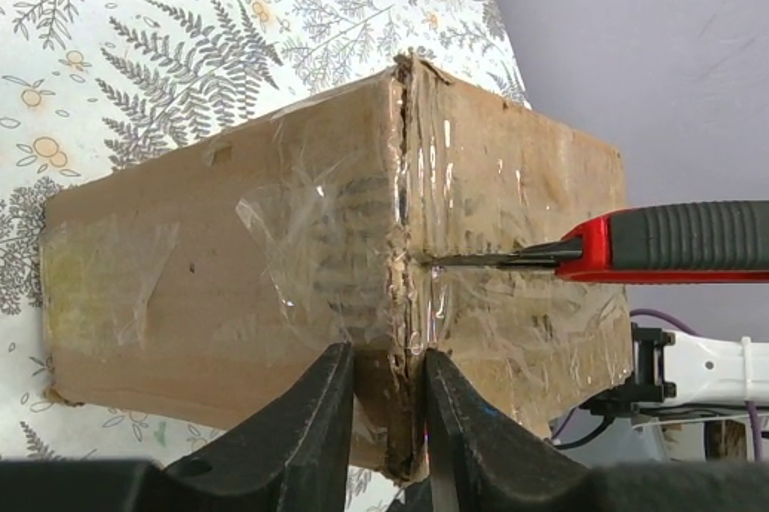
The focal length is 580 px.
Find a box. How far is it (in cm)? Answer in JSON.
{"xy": [205, 269], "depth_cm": 18.5}
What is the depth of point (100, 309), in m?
0.239
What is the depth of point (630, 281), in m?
0.146
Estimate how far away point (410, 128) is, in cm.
14.4
